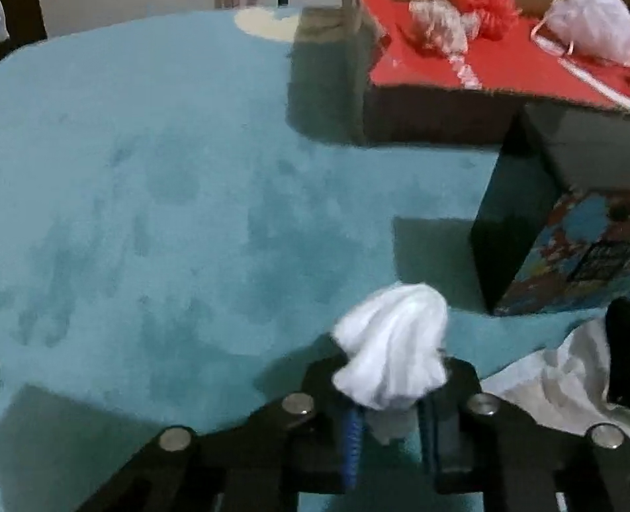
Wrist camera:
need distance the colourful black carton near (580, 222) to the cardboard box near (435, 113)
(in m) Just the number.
0.104
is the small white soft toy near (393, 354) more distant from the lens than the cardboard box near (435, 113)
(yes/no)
no
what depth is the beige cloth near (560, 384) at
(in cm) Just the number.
10.6
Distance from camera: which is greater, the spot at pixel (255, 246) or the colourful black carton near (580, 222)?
spot at pixel (255, 246)
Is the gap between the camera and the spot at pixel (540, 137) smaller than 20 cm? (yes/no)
yes
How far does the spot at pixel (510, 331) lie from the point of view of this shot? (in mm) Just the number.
131
